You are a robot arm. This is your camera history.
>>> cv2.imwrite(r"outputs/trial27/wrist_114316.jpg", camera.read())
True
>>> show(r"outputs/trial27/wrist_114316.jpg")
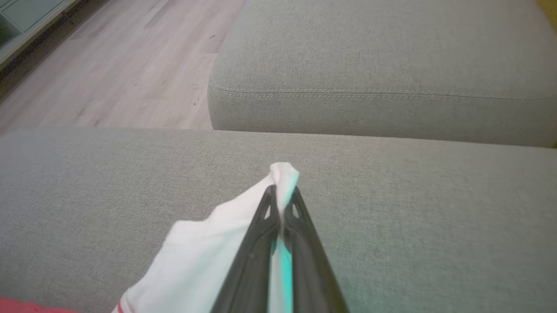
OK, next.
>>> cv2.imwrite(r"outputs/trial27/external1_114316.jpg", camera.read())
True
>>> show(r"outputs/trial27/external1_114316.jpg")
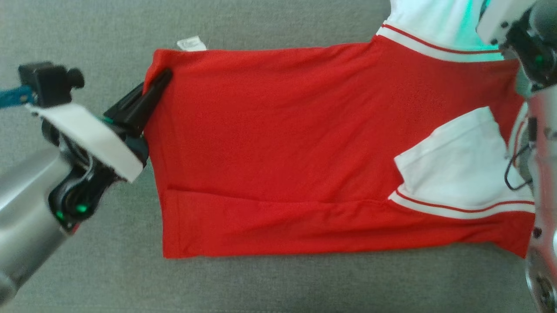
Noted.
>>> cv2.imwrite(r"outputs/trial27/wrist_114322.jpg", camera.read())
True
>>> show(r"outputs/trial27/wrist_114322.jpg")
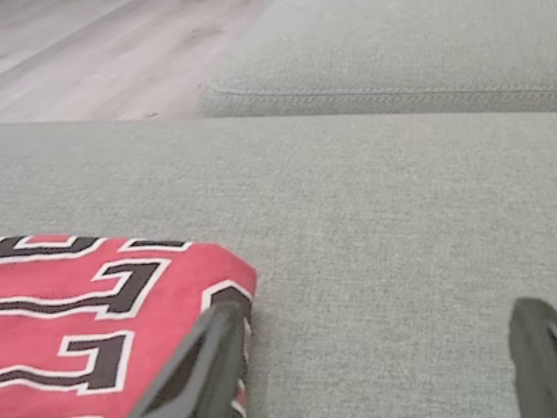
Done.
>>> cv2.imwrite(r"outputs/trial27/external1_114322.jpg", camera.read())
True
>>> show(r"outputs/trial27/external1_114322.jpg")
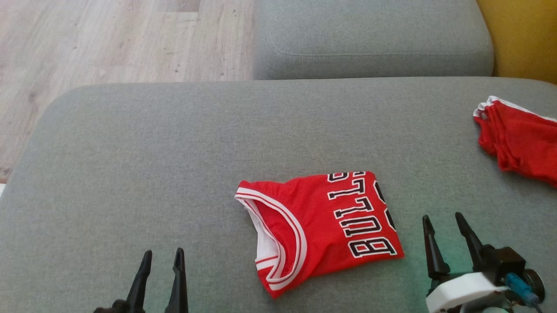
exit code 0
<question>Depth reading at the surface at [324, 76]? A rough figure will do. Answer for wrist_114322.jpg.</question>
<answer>About 61 cm from the camera.</answer>
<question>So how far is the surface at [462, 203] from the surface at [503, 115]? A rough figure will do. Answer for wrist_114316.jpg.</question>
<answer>Just about 19 cm.</answer>
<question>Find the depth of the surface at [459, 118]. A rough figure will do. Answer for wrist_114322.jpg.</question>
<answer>It's roughly 41 cm from the lens.</answer>
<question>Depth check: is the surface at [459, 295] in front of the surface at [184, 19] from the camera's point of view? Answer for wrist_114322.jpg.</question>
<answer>yes</answer>
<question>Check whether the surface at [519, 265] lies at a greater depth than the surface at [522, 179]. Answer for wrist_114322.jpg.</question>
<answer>no</answer>
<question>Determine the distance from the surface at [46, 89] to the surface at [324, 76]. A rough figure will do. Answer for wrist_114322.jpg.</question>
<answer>I'd say 137 cm.</answer>
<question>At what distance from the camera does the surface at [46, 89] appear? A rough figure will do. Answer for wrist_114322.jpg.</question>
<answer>Close to 181 cm.</answer>
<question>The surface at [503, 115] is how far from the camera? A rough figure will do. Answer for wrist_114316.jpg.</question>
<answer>Around 25 cm.</answer>
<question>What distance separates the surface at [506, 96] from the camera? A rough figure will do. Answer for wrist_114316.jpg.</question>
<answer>It's about 24 cm away.</answer>
